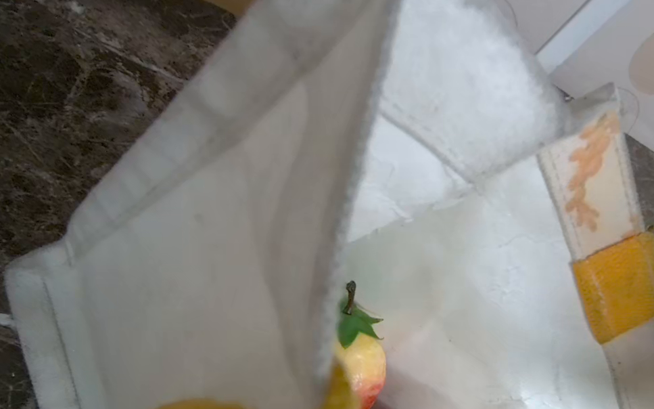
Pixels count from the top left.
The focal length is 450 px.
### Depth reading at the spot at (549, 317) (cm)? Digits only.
19.5

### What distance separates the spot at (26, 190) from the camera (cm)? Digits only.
28.6

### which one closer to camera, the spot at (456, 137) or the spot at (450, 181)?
spot at (456, 137)

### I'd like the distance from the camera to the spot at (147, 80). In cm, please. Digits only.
34.4

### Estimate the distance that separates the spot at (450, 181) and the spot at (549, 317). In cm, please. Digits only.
8.0

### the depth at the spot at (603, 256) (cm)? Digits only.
17.6

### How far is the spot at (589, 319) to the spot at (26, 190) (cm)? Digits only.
30.7

